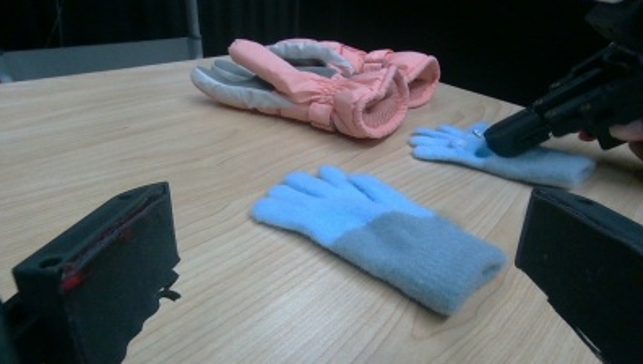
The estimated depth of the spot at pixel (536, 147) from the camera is 30 centimetres.
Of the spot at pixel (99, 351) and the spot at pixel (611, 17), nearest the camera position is the spot at pixel (99, 351).
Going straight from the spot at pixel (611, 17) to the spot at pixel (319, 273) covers 26 centimetres.
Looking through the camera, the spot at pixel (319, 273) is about 18 centimetres away.
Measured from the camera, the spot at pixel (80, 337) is 6 centimetres away.
